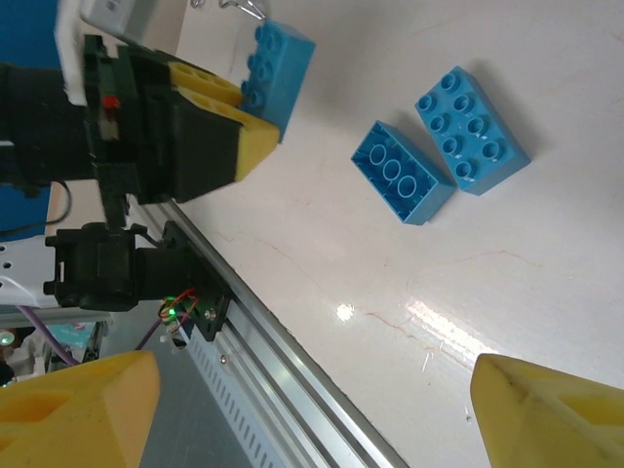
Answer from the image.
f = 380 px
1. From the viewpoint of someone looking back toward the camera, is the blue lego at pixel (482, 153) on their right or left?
Left.
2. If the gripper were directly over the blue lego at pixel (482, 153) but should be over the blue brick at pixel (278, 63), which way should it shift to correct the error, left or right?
Left.
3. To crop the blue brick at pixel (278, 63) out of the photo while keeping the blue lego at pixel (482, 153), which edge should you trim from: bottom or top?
Top.
